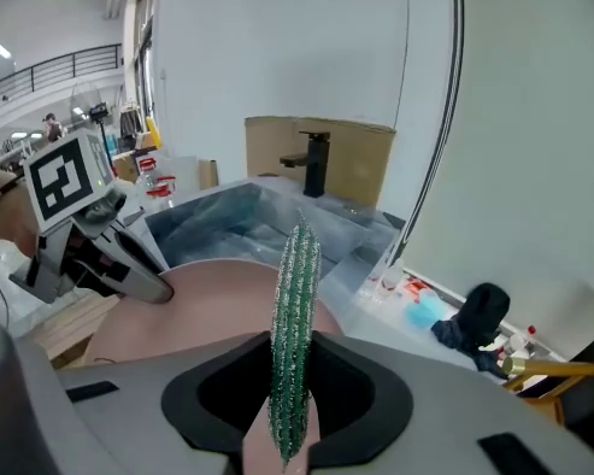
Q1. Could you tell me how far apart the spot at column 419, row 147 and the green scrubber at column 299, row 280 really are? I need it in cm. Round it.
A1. 45 centimeters

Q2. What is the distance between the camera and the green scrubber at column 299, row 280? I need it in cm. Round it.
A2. 10 centimeters

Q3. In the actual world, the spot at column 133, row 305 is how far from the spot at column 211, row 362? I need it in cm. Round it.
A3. 18 centimeters

